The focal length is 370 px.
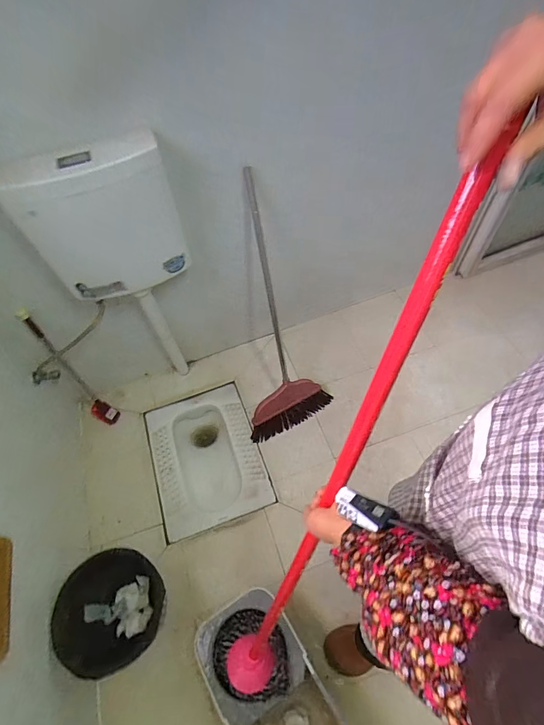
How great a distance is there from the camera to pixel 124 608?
3.695 feet

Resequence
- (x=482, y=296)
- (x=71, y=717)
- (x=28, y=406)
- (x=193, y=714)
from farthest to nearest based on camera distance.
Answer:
(x=482, y=296)
(x=28, y=406)
(x=193, y=714)
(x=71, y=717)

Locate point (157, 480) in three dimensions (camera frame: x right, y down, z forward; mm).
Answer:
(-422, 436, 1376)

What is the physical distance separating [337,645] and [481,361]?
130.8 cm

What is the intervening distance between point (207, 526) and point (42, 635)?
20.35 inches

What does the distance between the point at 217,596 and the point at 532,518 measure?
1.264 metres

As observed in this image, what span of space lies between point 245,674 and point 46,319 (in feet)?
3.681

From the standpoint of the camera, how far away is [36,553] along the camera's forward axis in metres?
1.156

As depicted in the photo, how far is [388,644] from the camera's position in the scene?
34.1cm

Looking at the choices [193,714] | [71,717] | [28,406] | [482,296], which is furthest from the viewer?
[482,296]

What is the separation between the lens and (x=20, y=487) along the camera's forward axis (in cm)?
125.7

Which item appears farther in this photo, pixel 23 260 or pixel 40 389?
pixel 40 389

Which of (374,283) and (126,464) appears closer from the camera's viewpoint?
(126,464)

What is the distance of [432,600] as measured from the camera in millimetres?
331

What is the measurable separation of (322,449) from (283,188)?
0.924 m

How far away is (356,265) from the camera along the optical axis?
5.281 feet

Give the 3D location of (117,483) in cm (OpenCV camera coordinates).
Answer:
(-56.9, 44.7, 137.3)

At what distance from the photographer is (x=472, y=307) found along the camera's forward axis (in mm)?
1693

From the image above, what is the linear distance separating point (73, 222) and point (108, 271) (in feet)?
0.518

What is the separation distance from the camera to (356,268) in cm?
162.3

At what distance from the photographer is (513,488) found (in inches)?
8.64

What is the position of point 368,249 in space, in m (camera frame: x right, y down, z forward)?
(0.406, -0.474, 1.562)

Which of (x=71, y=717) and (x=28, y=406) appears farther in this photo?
(x=28, y=406)
